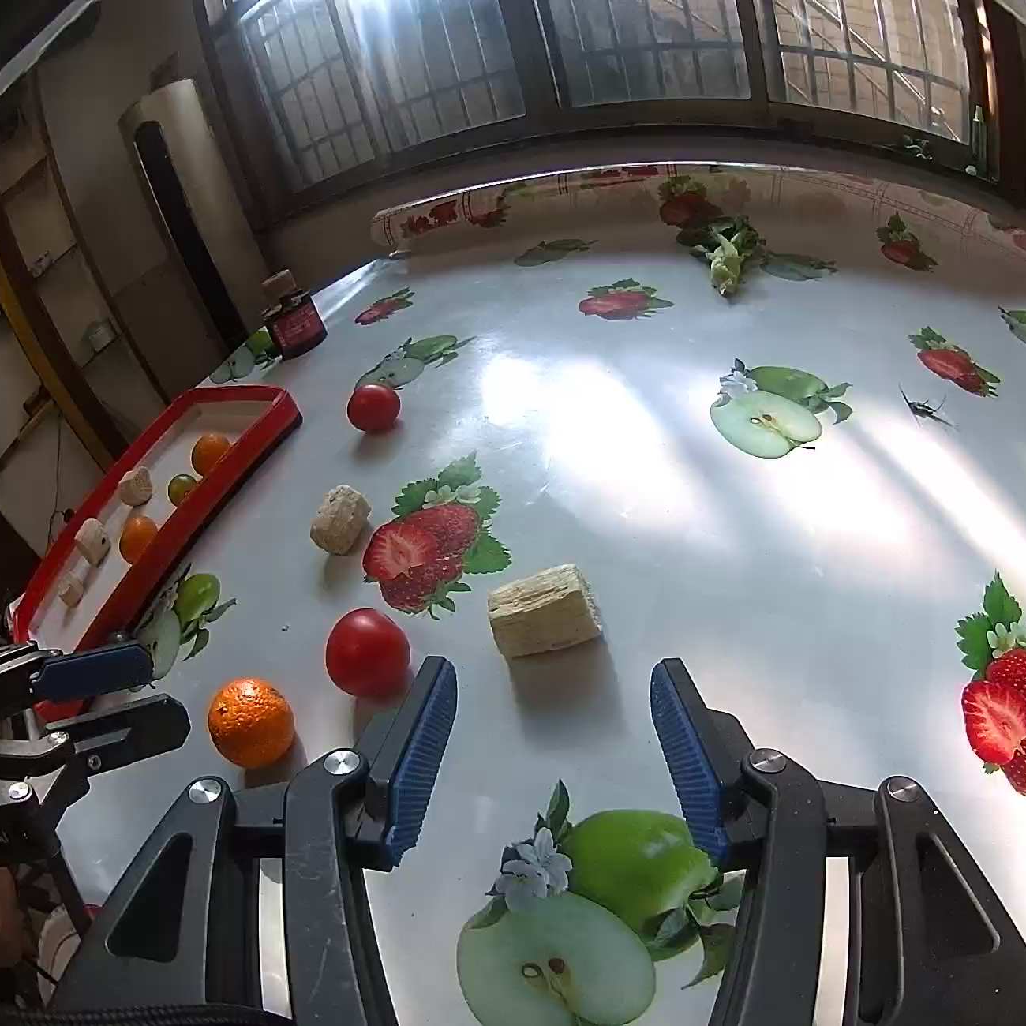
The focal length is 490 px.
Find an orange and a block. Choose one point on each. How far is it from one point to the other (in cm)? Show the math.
Orange: pixel (250, 717), depth ~ 14.5 cm
Block: pixel (548, 611), depth ~ 15.9 cm
Difference in the image plane ~ 11.6 cm
Depth difference = 15.9 - 14.5 = 1.4 cm
Straight-line distance = sqrt(difference in the image plane**2 + depth difference**2) = sqrt(11.6**2 + 1.4**2) = 11.7 cm
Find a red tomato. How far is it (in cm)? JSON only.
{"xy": [368, 649], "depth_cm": 15.9}
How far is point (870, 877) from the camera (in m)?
0.053
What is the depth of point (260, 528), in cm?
25.9
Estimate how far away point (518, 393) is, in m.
0.287
